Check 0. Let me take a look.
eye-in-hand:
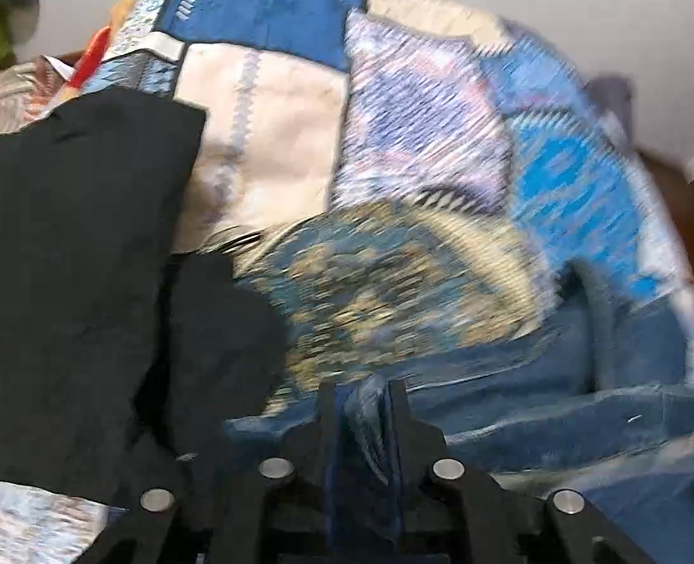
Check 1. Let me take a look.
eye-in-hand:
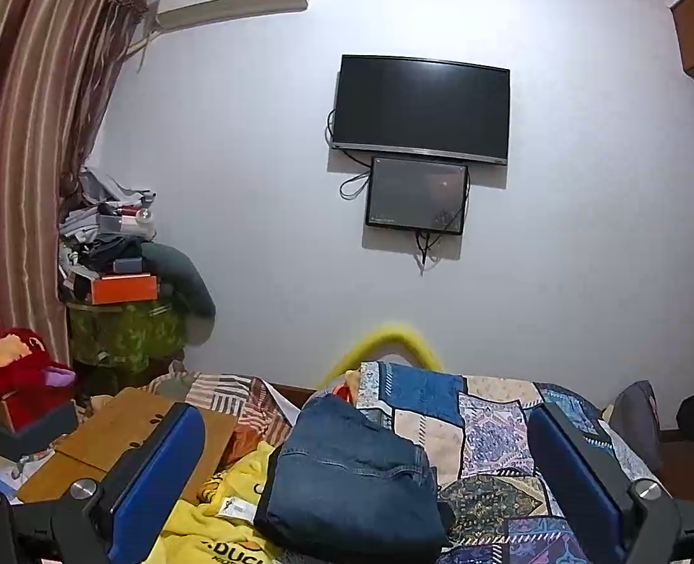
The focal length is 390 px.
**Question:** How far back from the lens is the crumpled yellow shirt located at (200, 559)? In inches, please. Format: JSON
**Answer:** {"answer_in": 15}

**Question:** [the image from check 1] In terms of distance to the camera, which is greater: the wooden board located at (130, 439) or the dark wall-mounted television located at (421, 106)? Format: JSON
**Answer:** {"answer": "dark wall-mounted television"}

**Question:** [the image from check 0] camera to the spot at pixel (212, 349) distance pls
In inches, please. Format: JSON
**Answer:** {"answer_in": 8}

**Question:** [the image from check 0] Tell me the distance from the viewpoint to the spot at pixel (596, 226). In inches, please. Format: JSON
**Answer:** {"answer_in": 14}

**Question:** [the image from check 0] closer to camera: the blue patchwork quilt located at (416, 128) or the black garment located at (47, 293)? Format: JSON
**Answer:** {"answer": "black garment"}

